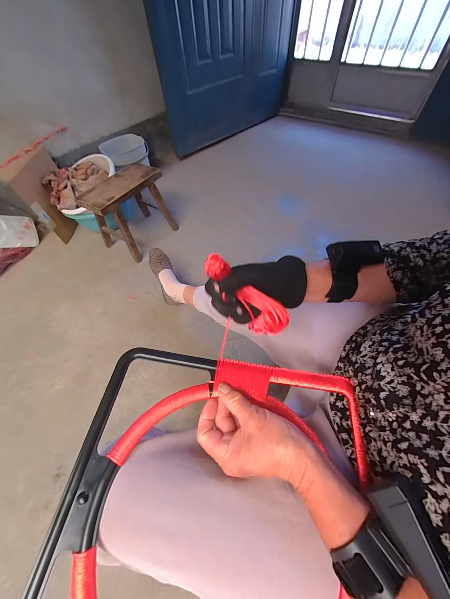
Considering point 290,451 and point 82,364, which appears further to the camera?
point 82,364

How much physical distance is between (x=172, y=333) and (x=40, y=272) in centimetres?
78.1

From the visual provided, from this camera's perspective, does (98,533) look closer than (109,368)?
Yes

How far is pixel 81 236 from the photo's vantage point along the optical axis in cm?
123.7

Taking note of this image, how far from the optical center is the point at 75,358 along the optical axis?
87.6cm

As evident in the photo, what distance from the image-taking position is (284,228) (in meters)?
1.345

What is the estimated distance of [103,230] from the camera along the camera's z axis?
113.1cm

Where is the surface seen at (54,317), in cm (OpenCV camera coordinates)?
(-74.4, 7.7, 98.2)

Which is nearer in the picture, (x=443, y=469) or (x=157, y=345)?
(x=443, y=469)

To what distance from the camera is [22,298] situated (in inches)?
41.21

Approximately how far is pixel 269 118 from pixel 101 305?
183.2cm

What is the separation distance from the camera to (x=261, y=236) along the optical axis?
129.4 centimetres

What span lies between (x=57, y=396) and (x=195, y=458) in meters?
0.787

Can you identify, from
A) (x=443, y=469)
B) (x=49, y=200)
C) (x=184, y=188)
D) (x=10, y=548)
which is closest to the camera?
(x=443, y=469)

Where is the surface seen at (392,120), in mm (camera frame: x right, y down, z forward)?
(1093, -1167, 1465)

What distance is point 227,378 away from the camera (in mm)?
299

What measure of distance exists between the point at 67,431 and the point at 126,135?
1489 mm

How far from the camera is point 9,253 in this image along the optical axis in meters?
1.152

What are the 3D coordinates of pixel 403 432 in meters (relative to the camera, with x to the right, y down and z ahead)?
(0.162, 0.120, 0.203)

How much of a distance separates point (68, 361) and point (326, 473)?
96.8cm

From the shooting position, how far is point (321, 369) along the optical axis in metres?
0.386

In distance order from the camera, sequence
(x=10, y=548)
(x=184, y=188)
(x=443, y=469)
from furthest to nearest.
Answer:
(x=184, y=188) > (x=10, y=548) > (x=443, y=469)

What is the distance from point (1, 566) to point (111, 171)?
150.3 cm
